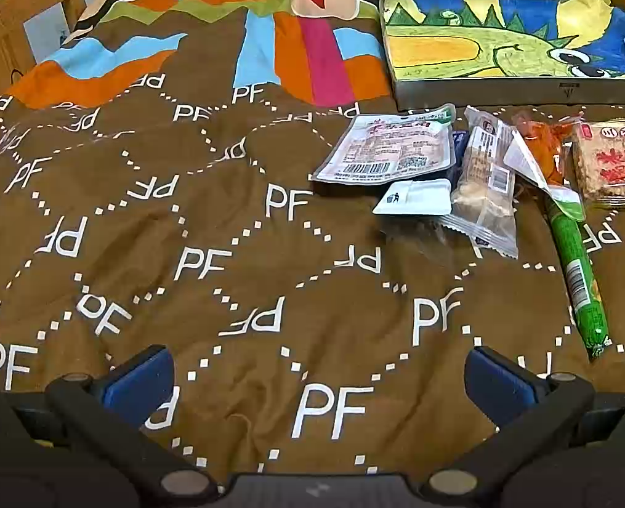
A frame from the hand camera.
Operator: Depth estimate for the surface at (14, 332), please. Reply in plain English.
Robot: I'd estimate 20.2 cm.
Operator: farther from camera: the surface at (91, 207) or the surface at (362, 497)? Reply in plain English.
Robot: The surface at (91, 207) is farther.
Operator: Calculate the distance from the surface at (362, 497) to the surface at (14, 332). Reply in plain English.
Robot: ~21.9 cm
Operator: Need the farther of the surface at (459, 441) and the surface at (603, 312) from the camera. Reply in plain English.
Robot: The surface at (603, 312) lies farther out.
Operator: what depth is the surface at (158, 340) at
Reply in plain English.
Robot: The depth is 23.9 cm.
